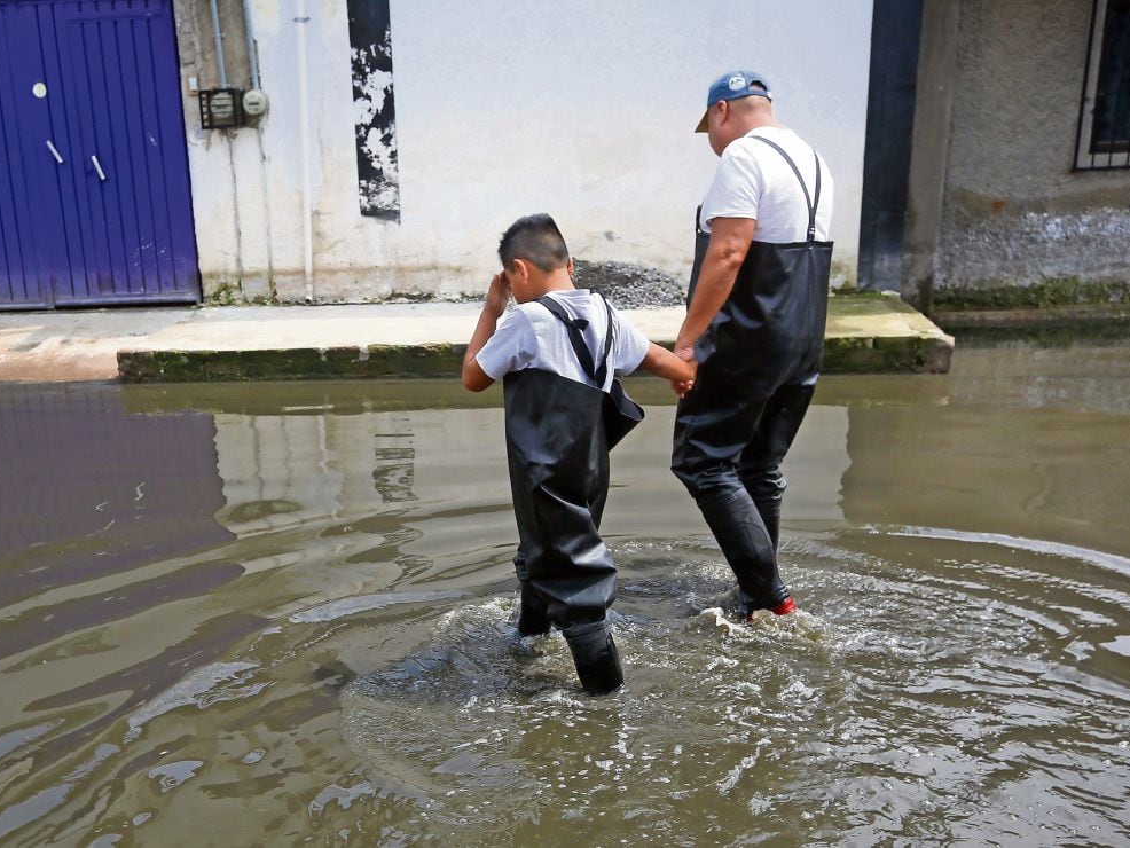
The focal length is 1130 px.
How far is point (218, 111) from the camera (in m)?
7.699
